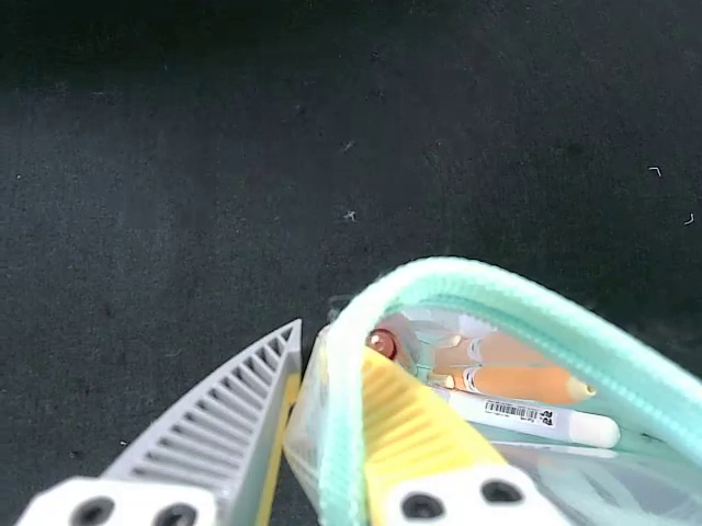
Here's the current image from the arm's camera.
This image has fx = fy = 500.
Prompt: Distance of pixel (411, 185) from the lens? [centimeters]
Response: 17.9

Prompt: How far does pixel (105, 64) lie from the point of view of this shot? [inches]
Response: 6.8

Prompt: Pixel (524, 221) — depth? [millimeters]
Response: 182

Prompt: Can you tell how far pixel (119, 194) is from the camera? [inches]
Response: 7.0

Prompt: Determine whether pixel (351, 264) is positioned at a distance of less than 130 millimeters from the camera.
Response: no

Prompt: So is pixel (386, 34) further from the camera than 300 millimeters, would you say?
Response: no

